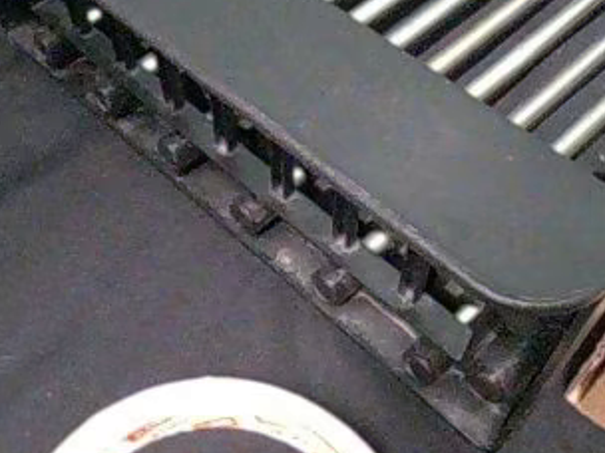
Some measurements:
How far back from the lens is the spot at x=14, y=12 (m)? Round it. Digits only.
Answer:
0.27
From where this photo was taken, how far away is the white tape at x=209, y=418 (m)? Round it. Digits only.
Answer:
0.19
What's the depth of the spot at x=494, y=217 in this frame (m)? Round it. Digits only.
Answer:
0.12
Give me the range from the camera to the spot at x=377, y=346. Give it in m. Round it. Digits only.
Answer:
0.20
